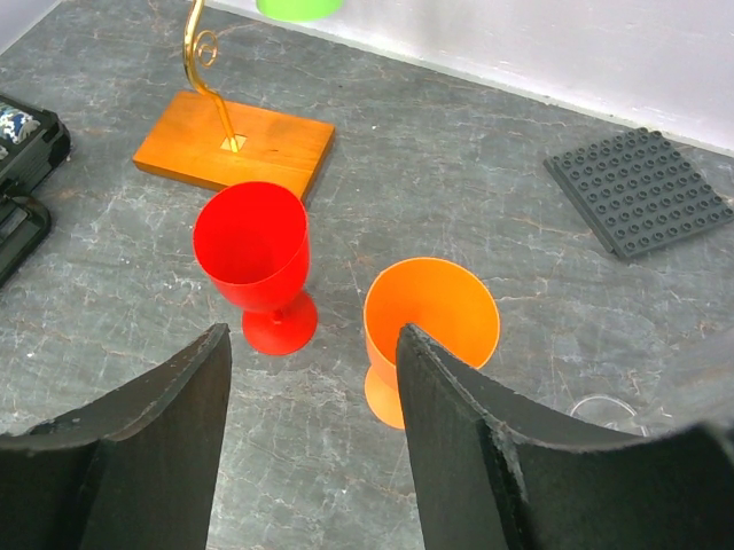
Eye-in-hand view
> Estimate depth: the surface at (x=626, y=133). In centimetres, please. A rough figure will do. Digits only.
59
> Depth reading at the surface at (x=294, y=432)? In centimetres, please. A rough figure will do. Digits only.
44
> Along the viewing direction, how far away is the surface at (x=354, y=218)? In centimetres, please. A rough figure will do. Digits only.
55
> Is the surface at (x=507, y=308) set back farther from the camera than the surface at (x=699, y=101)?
No
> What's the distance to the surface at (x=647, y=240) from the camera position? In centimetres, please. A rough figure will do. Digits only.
51
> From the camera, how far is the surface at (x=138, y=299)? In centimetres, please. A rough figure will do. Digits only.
49
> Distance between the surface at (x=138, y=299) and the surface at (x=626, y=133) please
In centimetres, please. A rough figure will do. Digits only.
57
